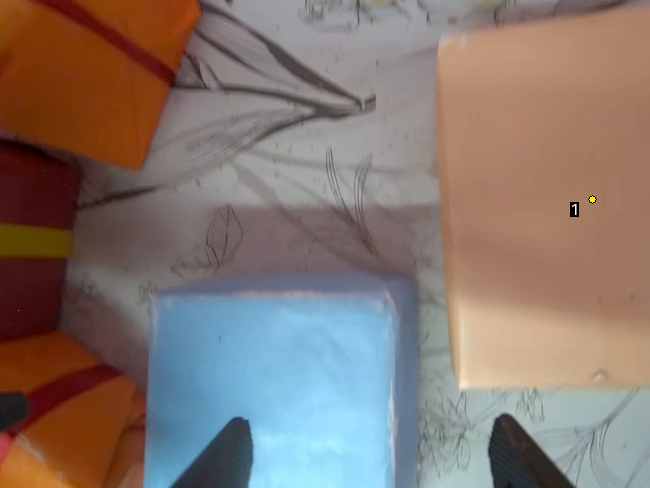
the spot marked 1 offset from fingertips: 0.103 m right, 0.027 m up, 0.095 m forward
